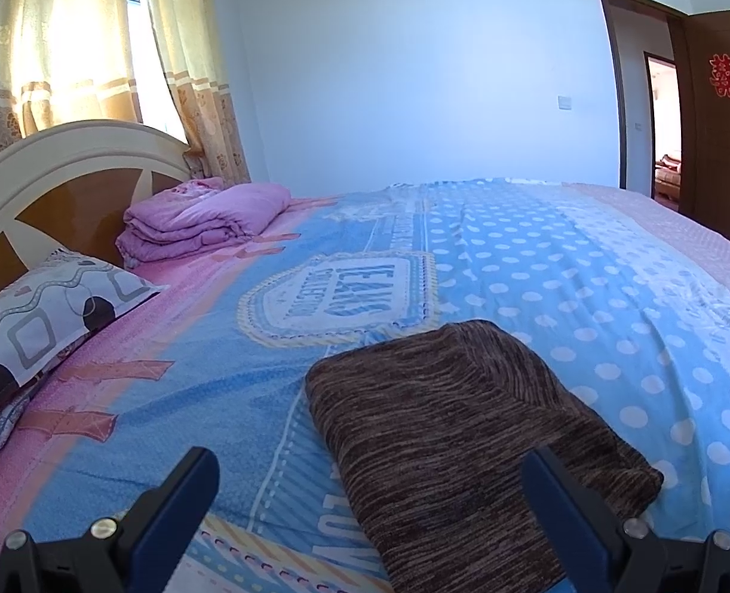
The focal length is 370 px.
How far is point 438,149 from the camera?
7.339 ft

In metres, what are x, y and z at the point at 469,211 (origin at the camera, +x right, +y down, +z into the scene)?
(0.281, -0.236, 0.952)

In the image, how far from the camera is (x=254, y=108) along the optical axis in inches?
87.70

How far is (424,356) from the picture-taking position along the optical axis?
334 mm

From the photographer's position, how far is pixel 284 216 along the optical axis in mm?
1256

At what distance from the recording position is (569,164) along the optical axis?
6.943 ft

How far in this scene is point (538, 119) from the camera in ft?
6.667

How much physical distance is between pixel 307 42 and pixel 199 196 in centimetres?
159.9

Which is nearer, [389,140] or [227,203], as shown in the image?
[227,203]

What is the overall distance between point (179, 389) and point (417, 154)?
7.313 ft

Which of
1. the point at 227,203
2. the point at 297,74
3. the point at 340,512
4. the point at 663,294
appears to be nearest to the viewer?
the point at 340,512

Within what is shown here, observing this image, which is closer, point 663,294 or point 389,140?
point 663,294

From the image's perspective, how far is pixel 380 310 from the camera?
0.515 metres

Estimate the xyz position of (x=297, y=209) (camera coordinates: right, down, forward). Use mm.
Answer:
(-258, -340, 1379)

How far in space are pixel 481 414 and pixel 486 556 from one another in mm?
116

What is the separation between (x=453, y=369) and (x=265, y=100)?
2.501 metres

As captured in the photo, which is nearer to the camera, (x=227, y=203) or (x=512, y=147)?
(x=227, y=203)

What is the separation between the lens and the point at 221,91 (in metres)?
1.619

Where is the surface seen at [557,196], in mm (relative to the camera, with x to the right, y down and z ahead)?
(658, -366, 1108)

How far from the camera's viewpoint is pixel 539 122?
2.043 m

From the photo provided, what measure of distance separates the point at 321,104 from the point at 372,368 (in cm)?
234.0

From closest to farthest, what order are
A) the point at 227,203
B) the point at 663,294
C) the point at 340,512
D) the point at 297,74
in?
1. the point at 340,512
2. the point at 663,294
3. the point at 227,203
4. the point at 297,74

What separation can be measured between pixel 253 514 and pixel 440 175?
7.762 ft
